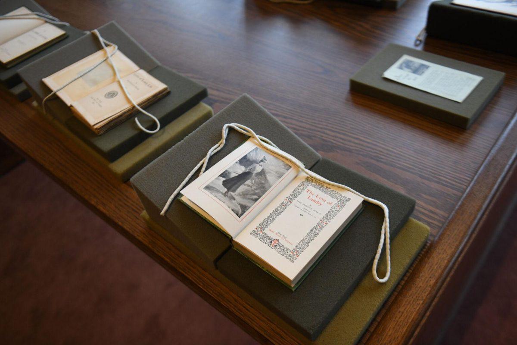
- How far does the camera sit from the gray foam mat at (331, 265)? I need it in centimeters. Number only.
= 98.3
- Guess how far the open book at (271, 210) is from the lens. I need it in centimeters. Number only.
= 102.1
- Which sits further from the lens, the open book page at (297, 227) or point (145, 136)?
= point (145, 136)
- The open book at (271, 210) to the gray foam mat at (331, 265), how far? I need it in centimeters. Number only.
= 12.5
